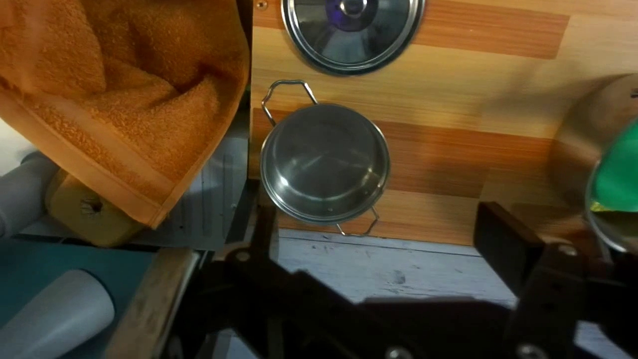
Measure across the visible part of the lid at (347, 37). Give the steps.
True span ≈ 8.5 cm
Opposite edges: (291, 37), (411, 37)
Apparent span = 411 - 291 = 120 px
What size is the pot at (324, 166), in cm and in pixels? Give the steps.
True span ≈ 10.2 cm
Opposite edges: (265, 139), (388, 179)
Apparent span = sqrt((388 - 265)^2 + (179 - 139)^2) = 129 px
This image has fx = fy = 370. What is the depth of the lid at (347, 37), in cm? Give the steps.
Distance = focal length * true span / apparent span = 370 * 8.5 / 120 = 26.2 cm
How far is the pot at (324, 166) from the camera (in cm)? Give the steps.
Distance = focal length * true span / apparent span = 370 * 10.2 / 129 = 29.3 cm
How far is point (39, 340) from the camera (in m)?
0.173
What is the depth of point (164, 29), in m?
0.303
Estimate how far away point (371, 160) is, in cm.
29.7
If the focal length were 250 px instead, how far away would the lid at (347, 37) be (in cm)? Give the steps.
Distance = focal length * true span / apparent span = 250 * 8.5 / 120 = 17.7 cm
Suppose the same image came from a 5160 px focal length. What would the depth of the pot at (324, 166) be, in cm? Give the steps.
Distance = focal length * true span / apparent span = 5160 * 10.2 / 129 = 408.0 cm
